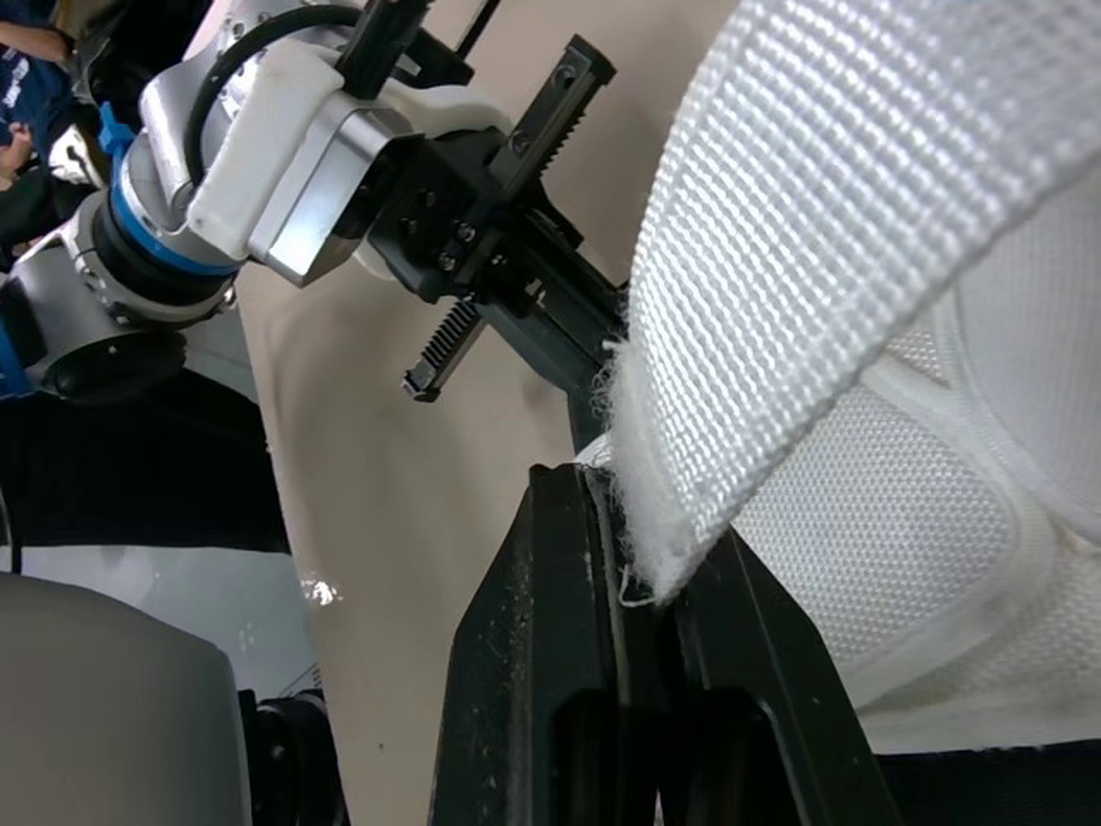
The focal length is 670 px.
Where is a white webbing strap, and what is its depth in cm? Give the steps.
Location: (778, 291)
Edge pixels: (681, 109), (903, 325)
Apparent size = sqrt((903 - 681)^2 + (325 - 109)^2) = 310 px
True size ≈ 2.9 cm
Depth = focal length * true size / apparent size = 670 * 2.9 / 310 = 6.3 cm
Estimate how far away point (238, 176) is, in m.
0.14
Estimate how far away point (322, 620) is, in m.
0.31
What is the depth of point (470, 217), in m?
0.18
